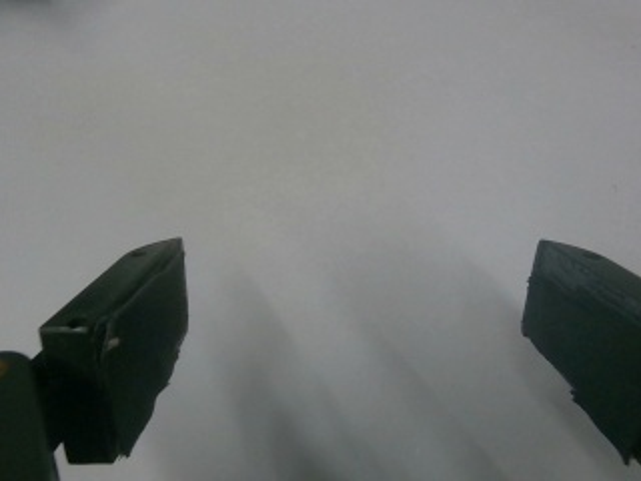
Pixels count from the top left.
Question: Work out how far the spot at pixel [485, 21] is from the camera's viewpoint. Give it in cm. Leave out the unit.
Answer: 25.8

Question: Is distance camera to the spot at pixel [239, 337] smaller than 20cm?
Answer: Yes

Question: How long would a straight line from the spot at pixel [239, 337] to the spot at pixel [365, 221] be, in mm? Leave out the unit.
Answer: 65

